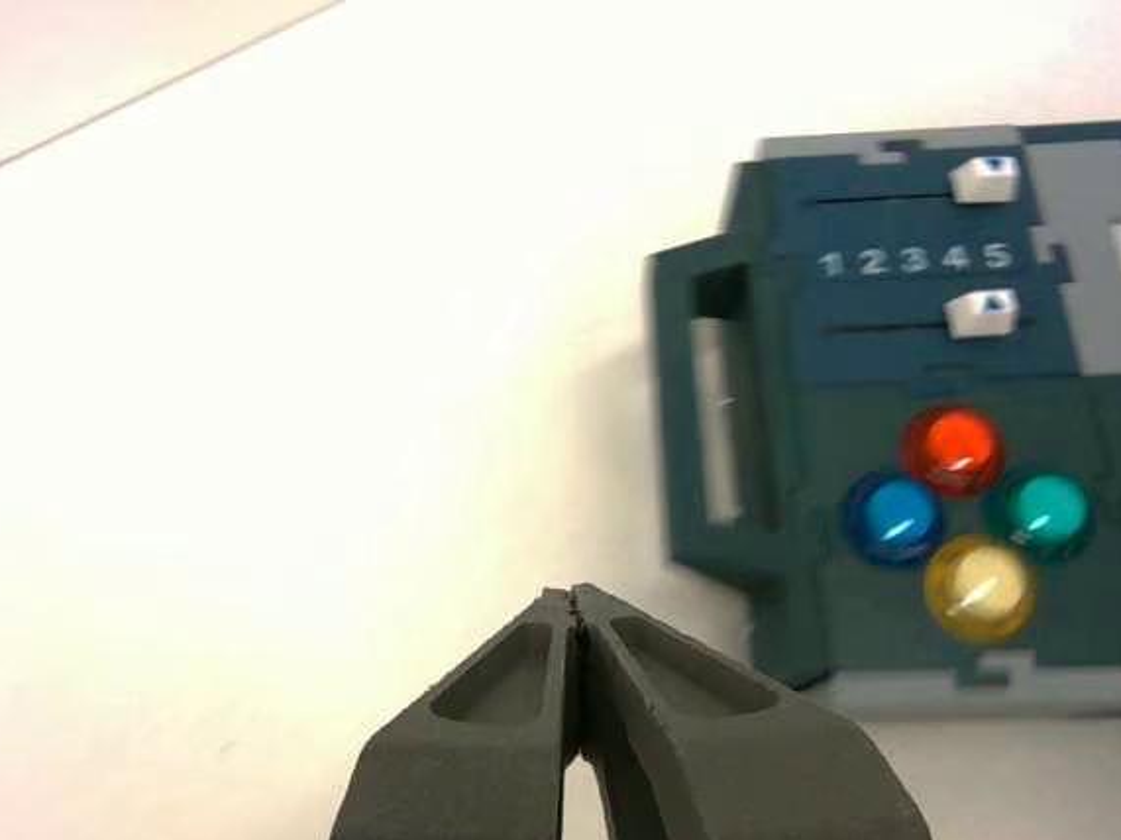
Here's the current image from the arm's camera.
Let me know whether one of the coloured buttons exceeds 4.4 centimeters in width. Format: JSON
Answer:
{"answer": false}
How far does the top slider at (986, 181) lie from the point of view of this shot? Answer in centimeters. Format: JSON
Answer:
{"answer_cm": 30.7}
